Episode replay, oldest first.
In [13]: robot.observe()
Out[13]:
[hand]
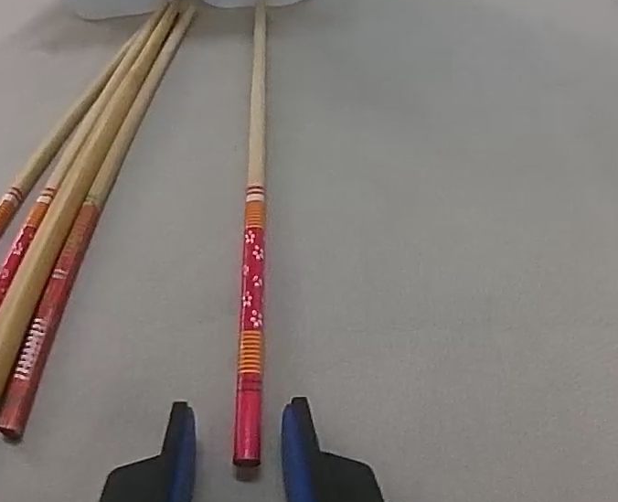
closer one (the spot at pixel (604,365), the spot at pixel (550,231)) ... the spot at pixel (604,365)
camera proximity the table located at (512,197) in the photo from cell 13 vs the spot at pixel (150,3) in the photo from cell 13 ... the table located at (512,197) in the photo from cell 13
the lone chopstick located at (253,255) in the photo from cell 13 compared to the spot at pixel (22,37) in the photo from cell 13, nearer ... the lone chopstick located at (253,255) in the photo from cell 13
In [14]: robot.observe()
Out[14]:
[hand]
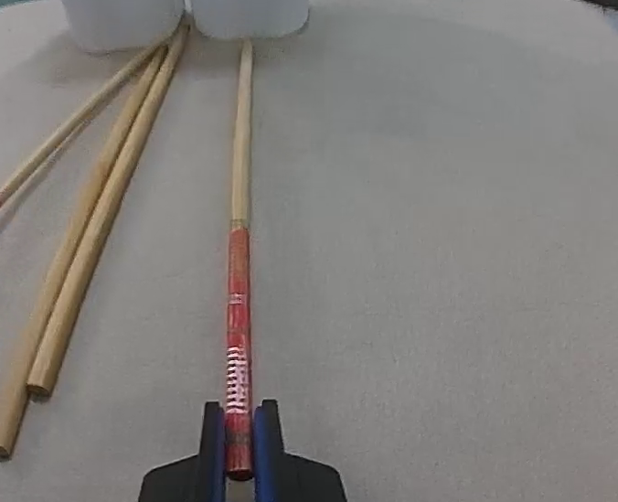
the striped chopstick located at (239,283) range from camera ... 163 millimeters
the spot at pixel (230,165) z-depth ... 213 millimeters
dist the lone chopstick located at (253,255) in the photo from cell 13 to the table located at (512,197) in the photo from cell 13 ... 84 millimeters
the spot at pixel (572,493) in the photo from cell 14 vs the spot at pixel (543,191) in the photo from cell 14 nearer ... the spot at pixel (572,493) in the photo from cell 14
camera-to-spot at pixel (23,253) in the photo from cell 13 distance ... 158 millimeters
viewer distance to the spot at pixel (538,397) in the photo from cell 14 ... 138 millimeters
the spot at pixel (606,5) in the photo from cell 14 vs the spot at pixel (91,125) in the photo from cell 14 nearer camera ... the spot at pixel (91,125) in the photo from cell 14
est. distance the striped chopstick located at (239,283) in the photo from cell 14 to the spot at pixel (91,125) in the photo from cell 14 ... 132 millimeters
